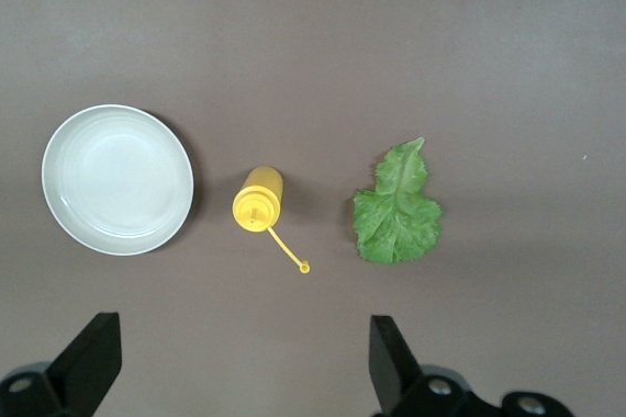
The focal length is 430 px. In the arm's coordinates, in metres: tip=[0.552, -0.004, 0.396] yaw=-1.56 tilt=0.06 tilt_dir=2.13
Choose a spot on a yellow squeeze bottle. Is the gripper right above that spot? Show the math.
Yellow squeeze bottle: pixel (258, 199)
Where the gripper would land: (281, 173)
Offset right in the picture ~ -0.018 m
Offset up in the picture ~ -0.005 m
Picture right, in the arm's axes = (cos(yaw), sin(yaw)) = (cos(-1.56), sin(-1.56)) = (0.011, -1.000)
Picture up, in the arm's axes = (-sin(yaw), cos(yaw)) = (1.000, 0.011)
Move = offset right * picture right + offset up * picture up = -0.018 * (0.011, -1.000) + (-0.005) * (1.000, 0.011) = (-0.005, 0.018) m
Target = tip + move = (0.552, -0.004) + (-0.005, 0.018) = (0.547, 0.014) m
Distance to move = sqrt((-0.005)**2 + 0.018**2) = 0.019 m
Lined up (within 0.02 m)? 0.019 < 0.02, so yes
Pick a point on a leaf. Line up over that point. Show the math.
Leaf: pixel (395, 223)
Where the gripper would land: (281, 173)
Offset right in the picture ~ 0.146 m
Offset up in the picture ~ -0.067 m
Picture right, in the arm's axes = (cos(yaw), sin(yaw)) = (cos(-1.56), sin(-1.56)) = (0.011, -1.000)
Picture up, in the arm's axes = (-sin(yaw), cos(yaw)) = (1.000, 0.011)
Move = offset right * picture right + offset up * picture up = 0.146 * (0.011, -1.000) + (-0.067) * (1.000, 0.011) = (-0.065, -0.147) m
Target = tip + move = (0.552, -0.004) + (-0.065, -0.147) = (0.487, -0.151) m
Distance to move = sqrt((-0.065)**2 + (-0.147)**2) = 0.161 m
Lined up to begin with (within 0.02 m)? 0.161 >= 0.02, so no
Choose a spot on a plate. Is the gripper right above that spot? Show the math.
Plate: pixel (116, 168)
Where the gripper would land: (281, 173)
Offset right in the picture ~ -0.218 m
Offset up in the picture ~ 0.006 m
Picture right, in the arm's axes = (cos(yaw), sin(yaw)) = (cos(-1.56), sin(-1.56)) = (0.011, -1.000)
Picture up, in the arm's axes = (-sin(yaw), cos(yaw)) = (1.000, 0.011)
Move = offset right * picture right + offset up * picture up = -0.218 * (0.011, -1.000) + 0.006 * (1.000, 0.011) = (0.004, 0.218) m
Target = tip + move = (0.552, -0.004) + (0.004, 0.218) = (0.556, 0.214) m
Distance to move = sqrt(0.004**2 + 0.218**2) = 0.218 m
Lined up (within 0.02 m)? 0.218 >= 0.02, so no
